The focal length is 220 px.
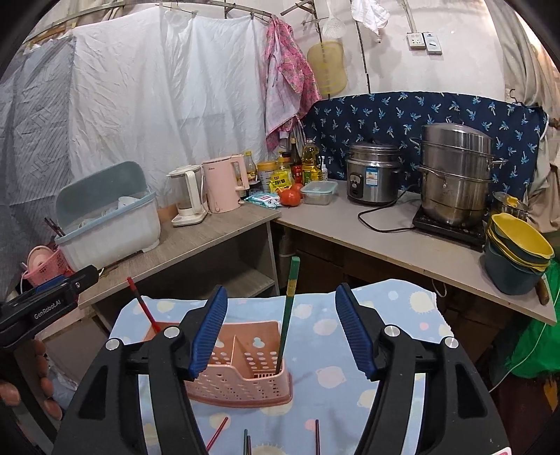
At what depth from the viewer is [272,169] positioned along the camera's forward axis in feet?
3.498

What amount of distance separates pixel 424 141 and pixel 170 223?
1044 millimetres

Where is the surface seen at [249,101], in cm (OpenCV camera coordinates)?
(-17.6, -74.1, 102.8)

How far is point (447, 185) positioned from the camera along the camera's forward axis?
50.9cm

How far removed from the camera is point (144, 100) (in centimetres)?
64.8

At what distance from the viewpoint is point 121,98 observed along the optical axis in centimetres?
57.3

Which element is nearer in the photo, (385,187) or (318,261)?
(385,187)

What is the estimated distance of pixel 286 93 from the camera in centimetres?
109.6

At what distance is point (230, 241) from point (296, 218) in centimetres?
47.7

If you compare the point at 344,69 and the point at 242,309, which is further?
the point at 344,69

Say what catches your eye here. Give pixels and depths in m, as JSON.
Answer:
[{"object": "steel pots", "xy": [455, 179], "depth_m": 0.481}]

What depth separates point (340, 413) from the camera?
233mm

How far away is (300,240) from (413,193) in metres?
0.673

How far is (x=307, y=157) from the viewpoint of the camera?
1.073m

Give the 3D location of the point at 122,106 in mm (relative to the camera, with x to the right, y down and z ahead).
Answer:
(-656, -533, 593)

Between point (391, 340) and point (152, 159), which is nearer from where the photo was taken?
point (391, 340)

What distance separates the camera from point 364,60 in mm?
872

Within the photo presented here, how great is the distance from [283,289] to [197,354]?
1099 mm
